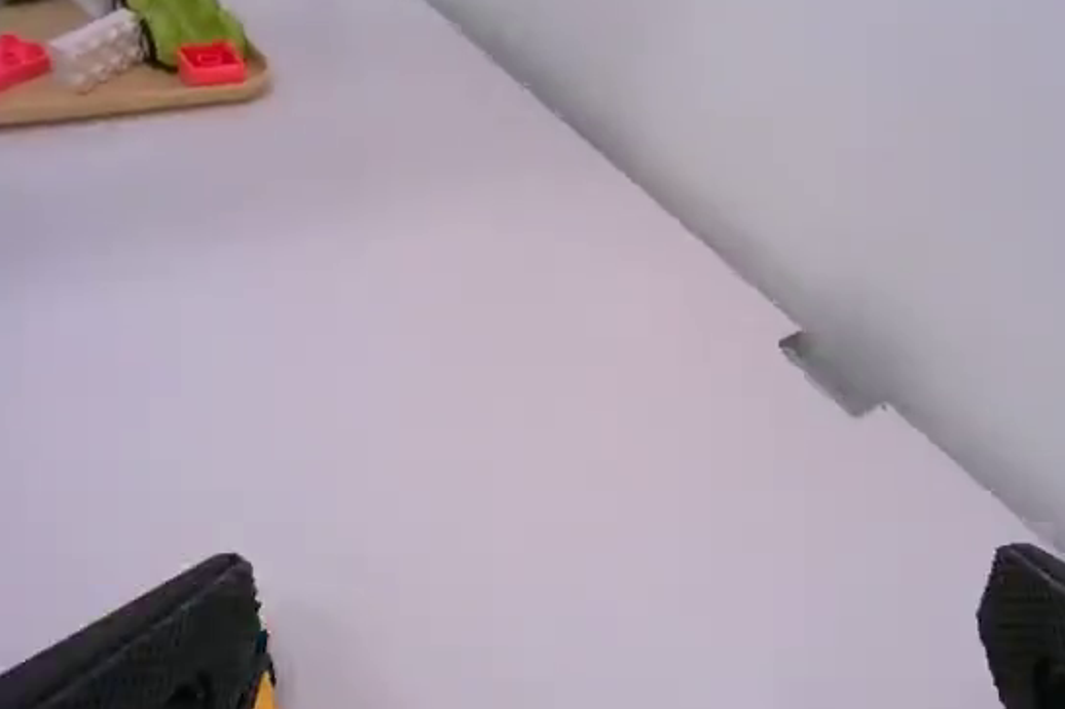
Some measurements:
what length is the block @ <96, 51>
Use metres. 0.055 m
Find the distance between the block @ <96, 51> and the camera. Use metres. 0.460 m
